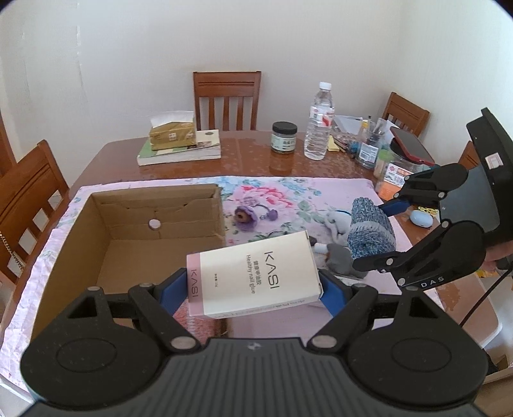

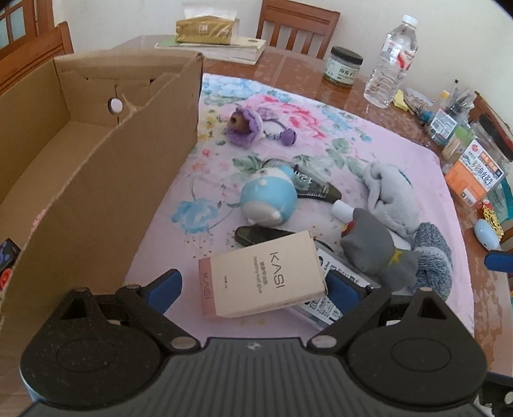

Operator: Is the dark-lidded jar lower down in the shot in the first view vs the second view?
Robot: yes
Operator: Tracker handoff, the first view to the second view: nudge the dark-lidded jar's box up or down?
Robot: up
